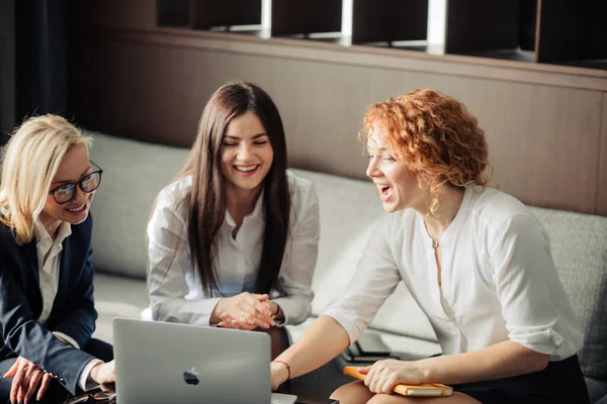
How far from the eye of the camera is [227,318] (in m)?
2.41

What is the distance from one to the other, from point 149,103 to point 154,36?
0.25 m

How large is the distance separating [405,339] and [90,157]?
4.39 ft

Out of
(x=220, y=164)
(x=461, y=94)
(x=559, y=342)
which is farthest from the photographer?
(x=461, y=94)

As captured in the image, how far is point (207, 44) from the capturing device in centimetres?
338

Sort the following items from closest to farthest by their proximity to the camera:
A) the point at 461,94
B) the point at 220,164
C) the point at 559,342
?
the point at 559,342 → the point at 220,164 → the point at 461,94

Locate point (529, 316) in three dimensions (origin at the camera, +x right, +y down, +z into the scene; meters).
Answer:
(0.47, 0.24, 1.99)

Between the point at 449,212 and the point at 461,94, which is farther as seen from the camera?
the point at 461,94

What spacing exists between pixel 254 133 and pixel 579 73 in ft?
3.04

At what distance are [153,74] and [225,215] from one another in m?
1.17

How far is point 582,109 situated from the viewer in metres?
2.70

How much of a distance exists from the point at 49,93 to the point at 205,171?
131 cm

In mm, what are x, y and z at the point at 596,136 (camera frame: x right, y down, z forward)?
(819, -183, 2689)

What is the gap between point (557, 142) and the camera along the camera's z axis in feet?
9.08

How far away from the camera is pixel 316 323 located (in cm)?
223

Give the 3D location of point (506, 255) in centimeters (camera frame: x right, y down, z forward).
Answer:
(42, 11, 201)

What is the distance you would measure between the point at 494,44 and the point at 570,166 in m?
0.46

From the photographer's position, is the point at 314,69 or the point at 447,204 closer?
the point at 447,204

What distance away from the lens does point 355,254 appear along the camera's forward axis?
2896 millimetres

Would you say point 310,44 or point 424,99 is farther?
point 310,44

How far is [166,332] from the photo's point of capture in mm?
1809

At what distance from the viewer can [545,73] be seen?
8.93 feet

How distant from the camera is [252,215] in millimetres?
2584
